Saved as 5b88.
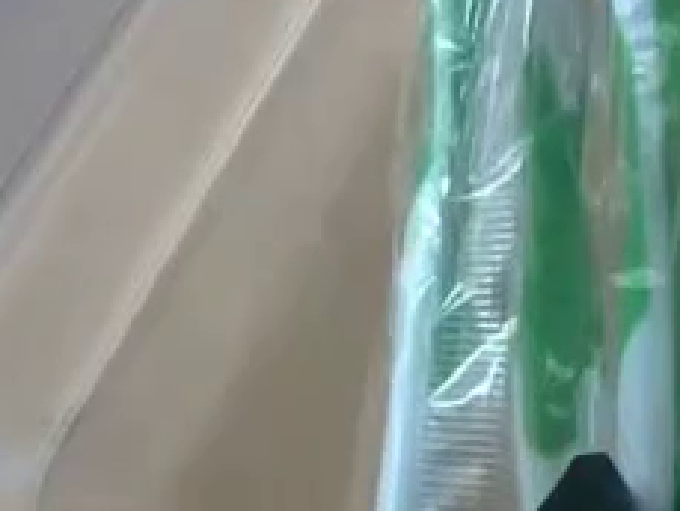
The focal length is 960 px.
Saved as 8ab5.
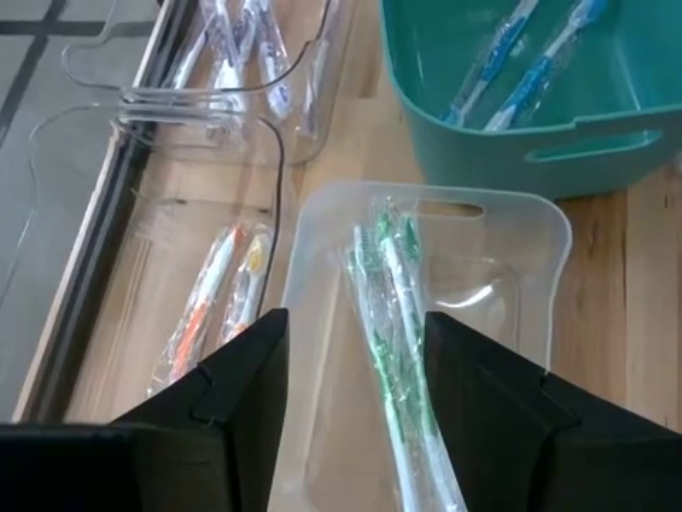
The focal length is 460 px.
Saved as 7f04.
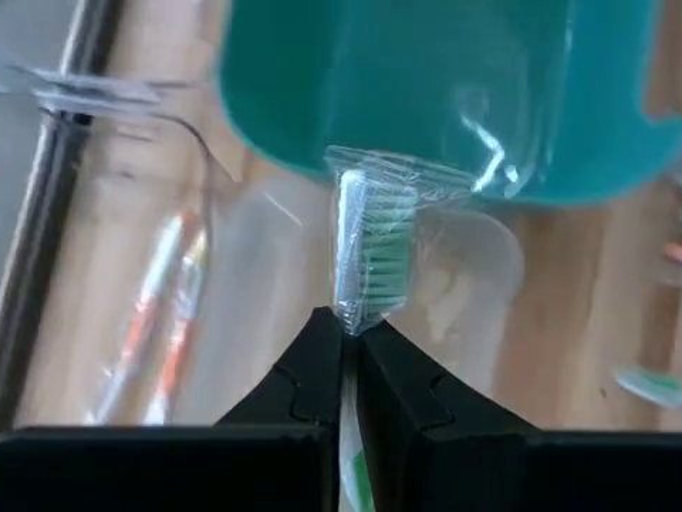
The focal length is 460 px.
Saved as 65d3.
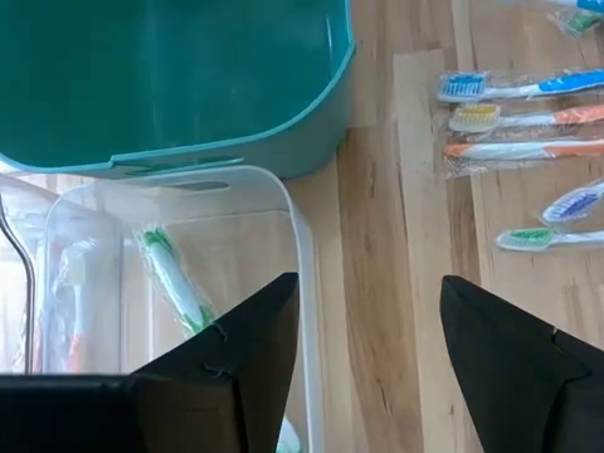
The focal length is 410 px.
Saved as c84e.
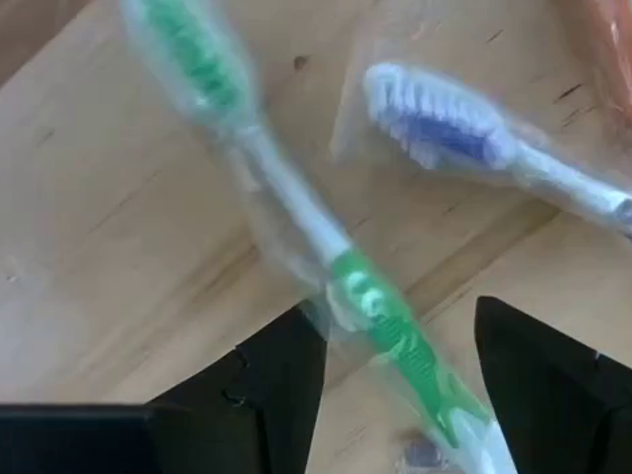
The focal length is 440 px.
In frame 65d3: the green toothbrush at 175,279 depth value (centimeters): 27.5
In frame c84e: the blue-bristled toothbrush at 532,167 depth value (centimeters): 10.1
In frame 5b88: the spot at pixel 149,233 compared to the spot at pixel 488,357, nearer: spot at pixel 488,357
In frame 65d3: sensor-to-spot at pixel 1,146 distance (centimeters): 20.3
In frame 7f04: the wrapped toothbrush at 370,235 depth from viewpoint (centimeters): 9.7
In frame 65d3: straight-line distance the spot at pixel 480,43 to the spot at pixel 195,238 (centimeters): 24.5
